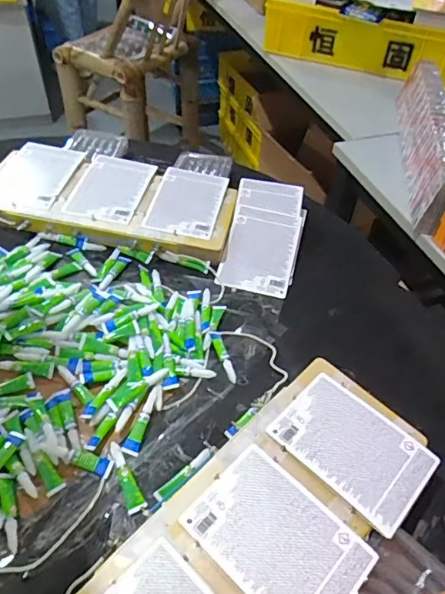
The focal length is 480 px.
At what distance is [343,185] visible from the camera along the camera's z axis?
1047 millimetres

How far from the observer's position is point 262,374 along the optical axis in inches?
25.68

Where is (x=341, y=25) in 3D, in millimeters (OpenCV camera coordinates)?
(309, -706, 1218)

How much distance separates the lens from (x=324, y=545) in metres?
0.48

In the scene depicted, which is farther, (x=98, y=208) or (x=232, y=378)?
(x=98, y=208)

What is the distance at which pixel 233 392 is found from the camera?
2.087 feet

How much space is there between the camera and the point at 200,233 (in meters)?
0.77

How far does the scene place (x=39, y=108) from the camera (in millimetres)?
2466

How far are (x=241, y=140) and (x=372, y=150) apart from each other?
1242 mm

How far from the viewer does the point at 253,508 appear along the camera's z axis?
0.50 m

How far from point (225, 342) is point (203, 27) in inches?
75.52

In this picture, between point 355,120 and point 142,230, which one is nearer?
point 142,230

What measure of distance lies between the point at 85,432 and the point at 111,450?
0.123 ft

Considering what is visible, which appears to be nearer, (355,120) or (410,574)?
(410,574)

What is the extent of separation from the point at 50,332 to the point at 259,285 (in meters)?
0.31

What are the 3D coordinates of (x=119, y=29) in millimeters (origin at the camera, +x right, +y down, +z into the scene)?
(-363, -946, 1691)

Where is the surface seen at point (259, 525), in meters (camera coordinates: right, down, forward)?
(0.037, 0.231, 0.488)

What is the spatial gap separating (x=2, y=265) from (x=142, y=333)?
26.3cm

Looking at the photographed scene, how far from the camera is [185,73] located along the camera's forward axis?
2.13m

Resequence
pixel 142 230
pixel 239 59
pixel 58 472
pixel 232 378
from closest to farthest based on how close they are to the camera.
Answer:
pixel 58 472, pixel 232 378, pixel 142 230, pixel 239 59

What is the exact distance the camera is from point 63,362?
0.63 m

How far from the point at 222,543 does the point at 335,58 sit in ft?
4.20

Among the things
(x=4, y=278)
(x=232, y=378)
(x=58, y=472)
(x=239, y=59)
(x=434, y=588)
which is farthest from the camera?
(x=239, y=59)
